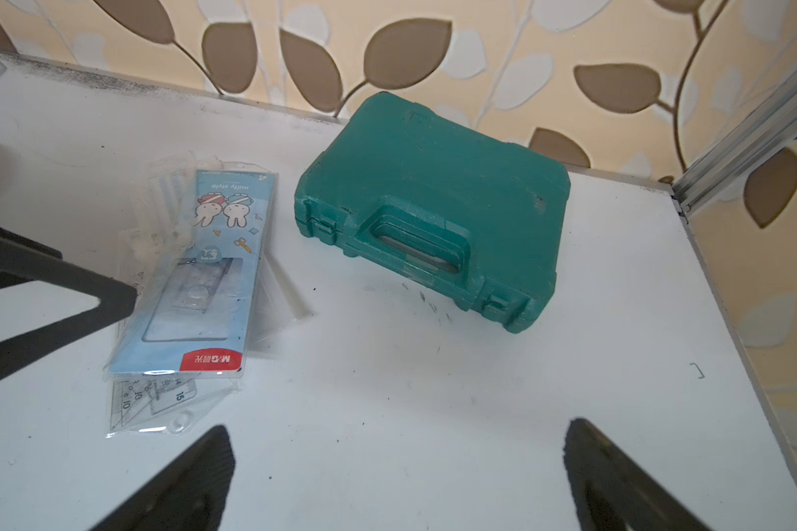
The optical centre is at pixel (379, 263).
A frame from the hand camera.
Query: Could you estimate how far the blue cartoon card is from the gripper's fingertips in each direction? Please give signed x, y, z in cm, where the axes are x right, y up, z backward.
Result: (-17.0, -0.5, -17.5)
